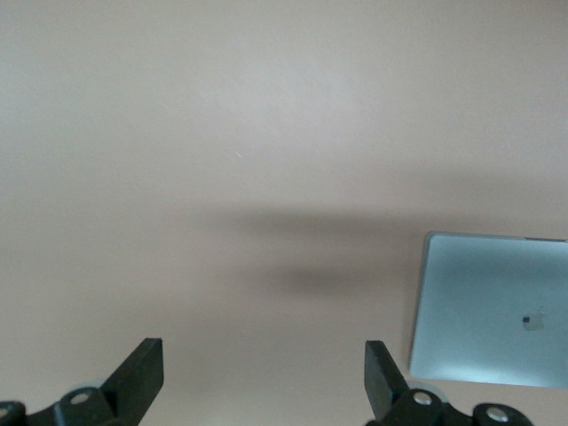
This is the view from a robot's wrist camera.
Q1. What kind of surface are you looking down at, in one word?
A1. Tabletop

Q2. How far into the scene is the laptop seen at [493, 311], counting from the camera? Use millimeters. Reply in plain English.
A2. I'd say 456 mm.

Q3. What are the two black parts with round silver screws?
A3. Your gripper's fingers

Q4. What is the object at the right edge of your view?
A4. It is a closed laptop.

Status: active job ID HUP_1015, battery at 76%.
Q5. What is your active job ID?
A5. My active job ID is HUP_1015.

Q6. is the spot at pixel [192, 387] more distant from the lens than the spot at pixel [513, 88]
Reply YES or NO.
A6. YES

